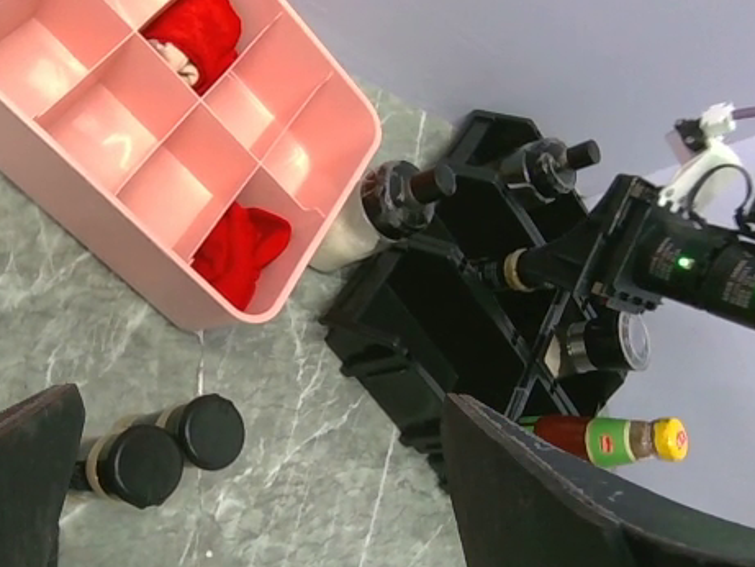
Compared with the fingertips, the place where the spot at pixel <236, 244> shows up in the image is higher.
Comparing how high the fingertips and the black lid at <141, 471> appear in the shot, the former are higher.
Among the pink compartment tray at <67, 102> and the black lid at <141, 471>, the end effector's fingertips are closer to the black lid.
